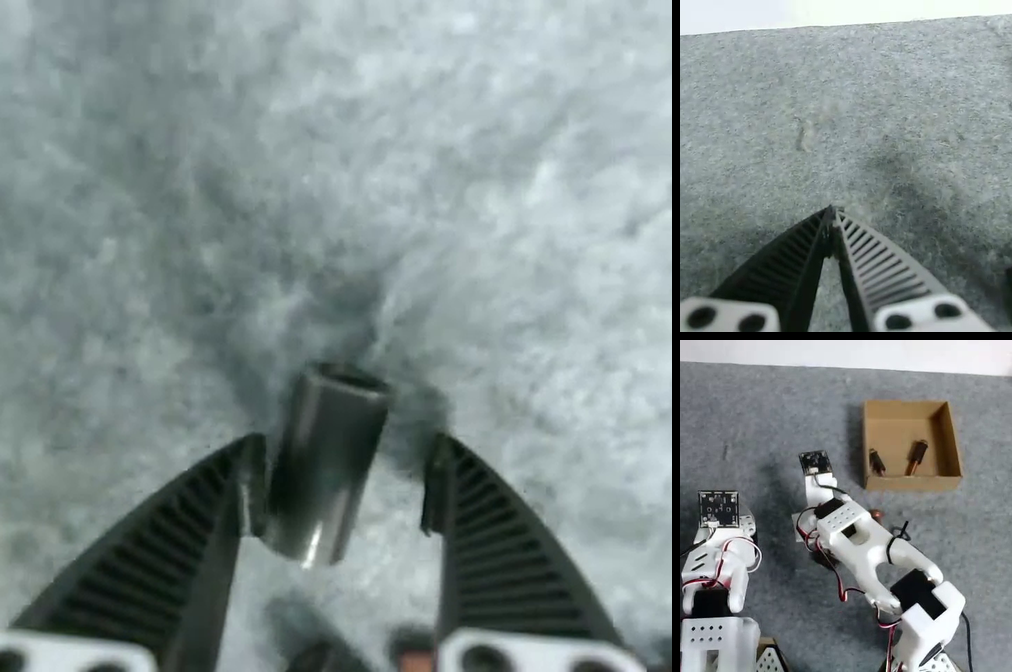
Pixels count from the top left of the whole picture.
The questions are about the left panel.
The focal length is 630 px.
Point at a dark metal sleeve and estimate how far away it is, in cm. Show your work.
Location: (335, 406)
Endpoints: (292, 558), (351, 368)
Apparent size = sqrt((351 - 292)^2 + (558 - 368)^2) = 199 px
True size ≈ 3.9 cm
Depth = focal length * true size / apparent size = 630 * 3.9 / 199 = 12.3 cm
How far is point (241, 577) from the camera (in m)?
0.136
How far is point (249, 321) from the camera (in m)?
0.130
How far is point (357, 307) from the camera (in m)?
0.127
